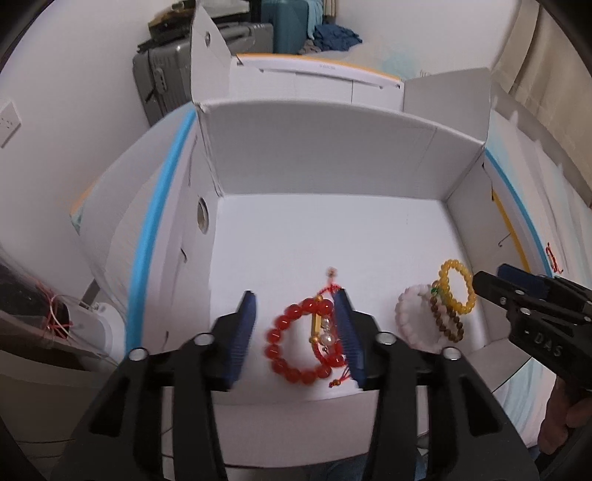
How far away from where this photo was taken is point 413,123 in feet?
0.60

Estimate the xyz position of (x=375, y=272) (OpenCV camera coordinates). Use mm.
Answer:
(85, 31, 226)

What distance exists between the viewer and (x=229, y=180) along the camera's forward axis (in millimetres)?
234

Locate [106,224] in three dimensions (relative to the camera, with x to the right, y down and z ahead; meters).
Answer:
(-0.267, -0.026, 0.241)

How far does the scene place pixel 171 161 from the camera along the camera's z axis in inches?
4.70

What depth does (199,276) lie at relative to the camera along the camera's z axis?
0.18 meters

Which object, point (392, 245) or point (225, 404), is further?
point (392, 245)

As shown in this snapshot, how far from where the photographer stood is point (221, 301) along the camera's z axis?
0.20m

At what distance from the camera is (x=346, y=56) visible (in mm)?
684

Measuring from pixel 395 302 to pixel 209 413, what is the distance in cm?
20.9

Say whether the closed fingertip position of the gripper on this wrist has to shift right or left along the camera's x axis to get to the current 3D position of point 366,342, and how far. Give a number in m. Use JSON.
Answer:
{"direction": "right", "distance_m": 0.028}

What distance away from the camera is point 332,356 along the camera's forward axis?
17.9 cm

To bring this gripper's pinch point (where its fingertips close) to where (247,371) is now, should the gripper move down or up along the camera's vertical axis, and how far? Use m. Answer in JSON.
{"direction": "down", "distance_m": 0.076}

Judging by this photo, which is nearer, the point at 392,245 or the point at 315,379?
the point at 315,379

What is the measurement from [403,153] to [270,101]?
15.3cm

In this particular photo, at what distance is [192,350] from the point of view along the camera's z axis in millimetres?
70

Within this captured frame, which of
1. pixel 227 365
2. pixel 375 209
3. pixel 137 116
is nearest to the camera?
pixel 227 365

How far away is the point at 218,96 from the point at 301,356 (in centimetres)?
31.1

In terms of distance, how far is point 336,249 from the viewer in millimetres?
235

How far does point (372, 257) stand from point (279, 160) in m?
0.14

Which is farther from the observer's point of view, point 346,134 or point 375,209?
point 375,209

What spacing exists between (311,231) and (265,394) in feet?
0.55

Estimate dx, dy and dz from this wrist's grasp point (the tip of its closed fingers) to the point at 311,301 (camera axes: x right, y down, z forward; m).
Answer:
(0.016, 0.018, 0.069)

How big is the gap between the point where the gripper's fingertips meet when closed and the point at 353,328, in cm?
5.1

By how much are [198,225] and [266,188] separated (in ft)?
0.32

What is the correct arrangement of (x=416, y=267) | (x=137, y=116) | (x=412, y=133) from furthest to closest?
1. (x=137, y=116)
2. (x=416, y=267)
3. (x=412, y=133)

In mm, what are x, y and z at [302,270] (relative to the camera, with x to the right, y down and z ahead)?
(8, 27, 221)
